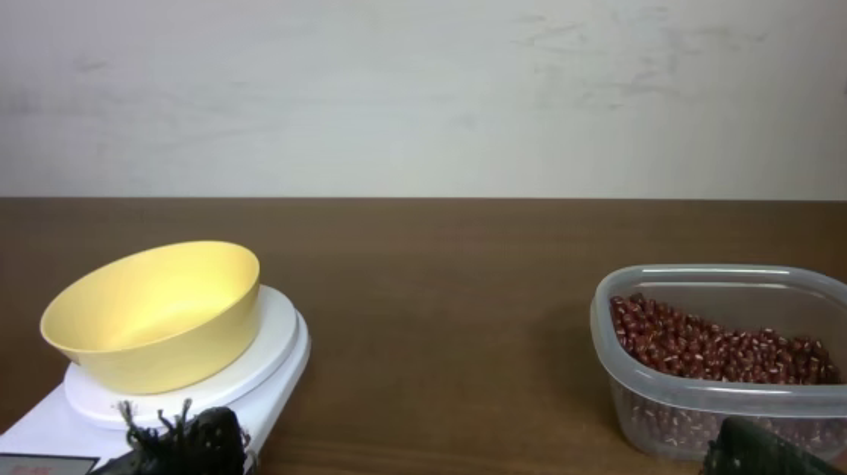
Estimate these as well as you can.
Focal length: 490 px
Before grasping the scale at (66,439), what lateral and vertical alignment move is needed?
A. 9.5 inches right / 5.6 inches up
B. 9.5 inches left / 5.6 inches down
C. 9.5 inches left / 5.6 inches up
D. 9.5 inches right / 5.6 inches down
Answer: B
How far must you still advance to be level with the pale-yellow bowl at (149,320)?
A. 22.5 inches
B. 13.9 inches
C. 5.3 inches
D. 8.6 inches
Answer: D
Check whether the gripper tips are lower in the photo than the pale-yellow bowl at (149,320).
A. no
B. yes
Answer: B
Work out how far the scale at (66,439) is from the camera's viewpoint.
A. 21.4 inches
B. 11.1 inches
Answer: B
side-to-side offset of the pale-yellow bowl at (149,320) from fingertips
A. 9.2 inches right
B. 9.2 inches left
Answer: B
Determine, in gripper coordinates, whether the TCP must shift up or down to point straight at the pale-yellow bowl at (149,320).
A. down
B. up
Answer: A
